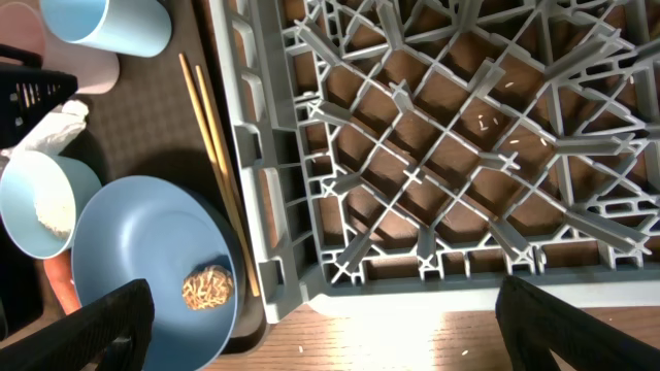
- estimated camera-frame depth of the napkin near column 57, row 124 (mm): 376
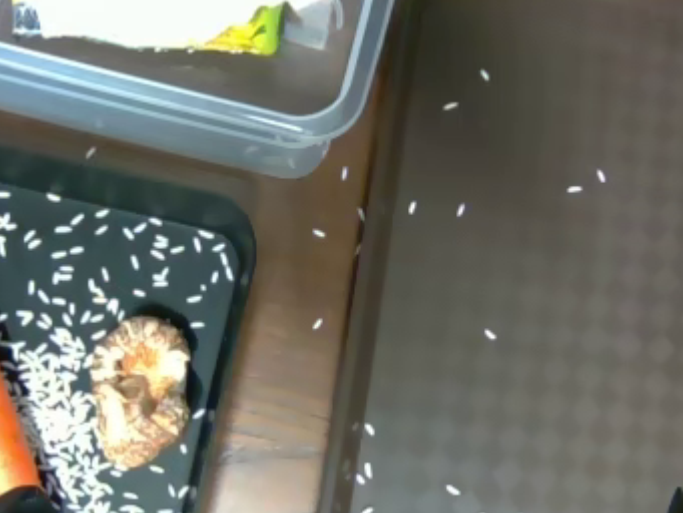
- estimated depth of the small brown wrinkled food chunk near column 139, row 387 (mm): 280
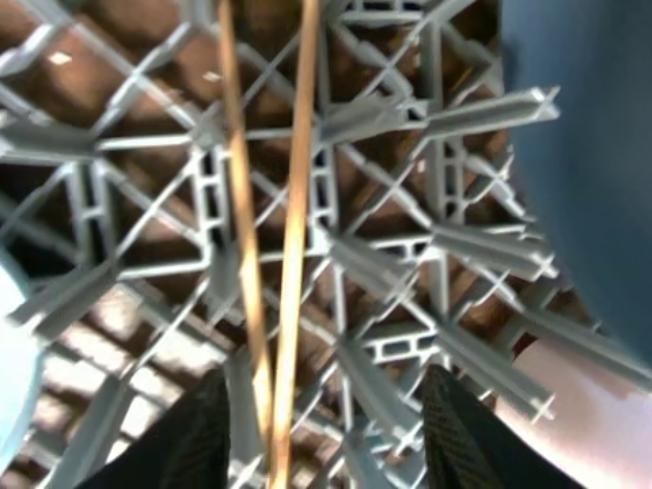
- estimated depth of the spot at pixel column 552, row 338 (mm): 225
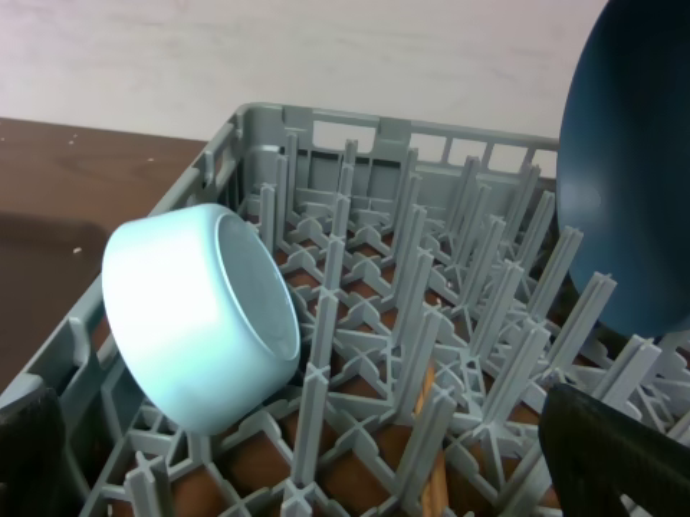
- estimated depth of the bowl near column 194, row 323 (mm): 186
